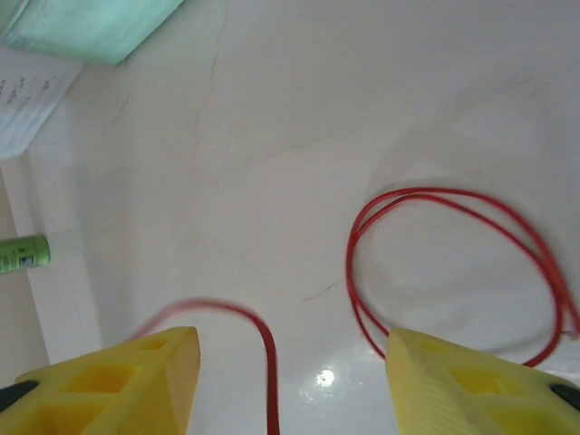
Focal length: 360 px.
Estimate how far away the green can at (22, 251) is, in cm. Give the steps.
True size ~ 4.7 cm
Edge pixels: (20, 237), (26, 269)
Size in the image = sqrt((26 - 20)**2 + (269 - 237)**2) = 33 px
Distance from the camera = focal length * true size / size in the image = 360 * 4.7 / 33 = 51.3 cm
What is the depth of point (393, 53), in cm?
17.8
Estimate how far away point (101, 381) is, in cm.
7.3
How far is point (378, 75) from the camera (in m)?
0.185
